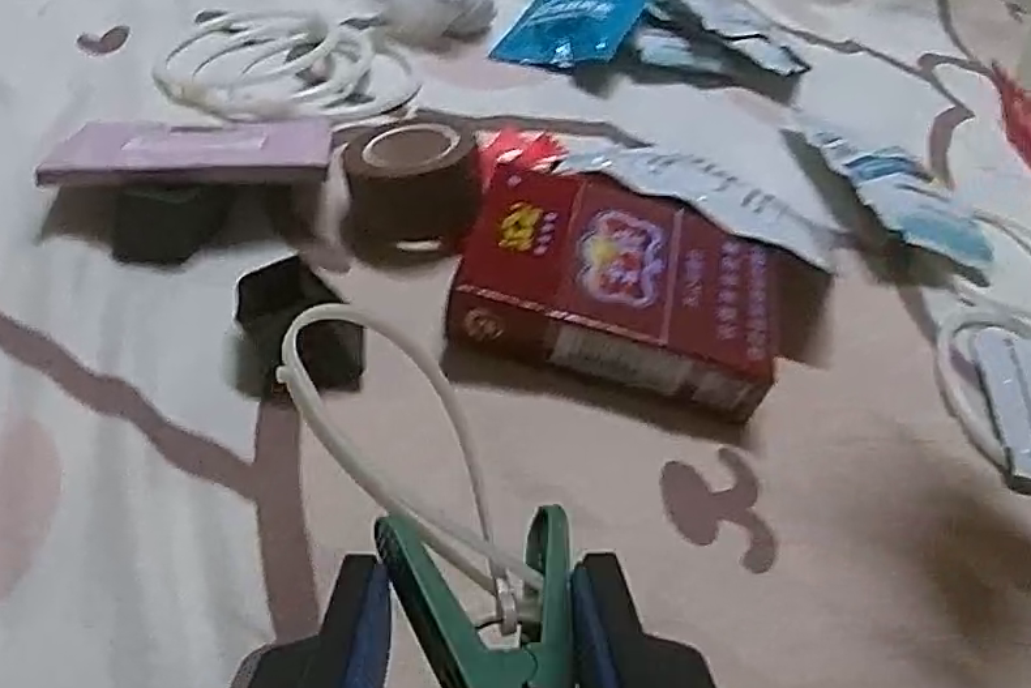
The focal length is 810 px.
Query: Which is the smaller physical object here, the brown tape roll or the red box located at <585, 276>?
Result: the brown tape roll
Query: I need the red box located at <585, 276> at the purple card. Do I move it left or right in the picture?
Result: left
Query: Which direction, right or left, would a robot push the brown tape roll to get it to the red box located at <585, 276>?
Result: right
Query: To put the purple card at the red box located at <585, 276>, which way in the frame must it move? Answer with up or down.
Result: down
